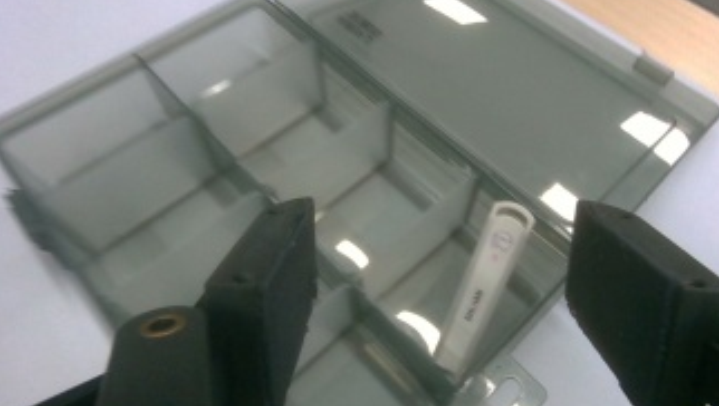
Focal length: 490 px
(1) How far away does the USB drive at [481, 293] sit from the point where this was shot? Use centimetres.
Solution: 16.2
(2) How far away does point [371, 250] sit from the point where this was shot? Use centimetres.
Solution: 20.7
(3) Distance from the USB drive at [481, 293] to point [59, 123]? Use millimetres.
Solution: 185
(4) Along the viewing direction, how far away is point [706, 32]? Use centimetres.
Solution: 29.9
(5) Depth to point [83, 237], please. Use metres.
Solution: 0.198
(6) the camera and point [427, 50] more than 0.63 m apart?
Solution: No
